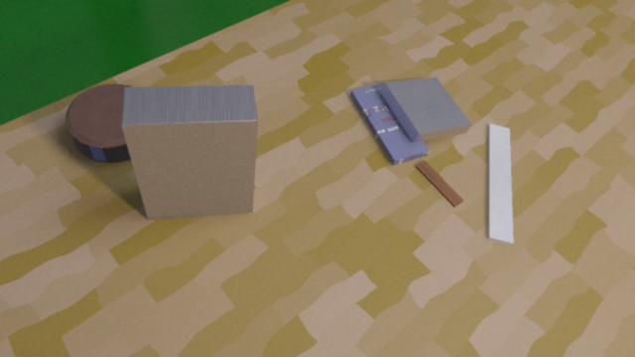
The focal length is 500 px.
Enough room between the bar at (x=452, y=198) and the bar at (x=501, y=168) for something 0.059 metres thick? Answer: Nope.
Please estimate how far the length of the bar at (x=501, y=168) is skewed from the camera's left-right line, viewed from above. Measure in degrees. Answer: 78 degrees.
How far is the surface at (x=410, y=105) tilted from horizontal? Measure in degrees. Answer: 8 degrees.
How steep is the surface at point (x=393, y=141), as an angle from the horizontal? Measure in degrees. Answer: 0 degrees.
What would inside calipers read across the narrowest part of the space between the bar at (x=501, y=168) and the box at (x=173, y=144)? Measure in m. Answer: 0.245 metres.
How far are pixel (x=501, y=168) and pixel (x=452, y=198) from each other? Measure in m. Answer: 0.080 metres.
